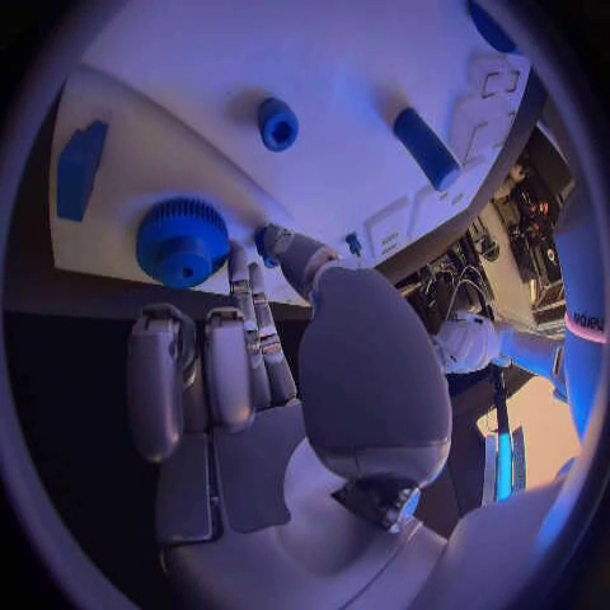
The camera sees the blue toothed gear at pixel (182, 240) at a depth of 8.0 cm.
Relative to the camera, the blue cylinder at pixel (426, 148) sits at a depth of 5.7 cm.
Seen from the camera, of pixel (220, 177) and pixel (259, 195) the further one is pixel (259, 195).
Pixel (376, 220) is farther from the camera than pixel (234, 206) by 6.8 cm.
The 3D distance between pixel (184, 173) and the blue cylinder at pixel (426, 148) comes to 12.0 cm.
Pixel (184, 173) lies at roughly 6.4 cm from the camera.
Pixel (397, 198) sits 14.9 cm from the camera.
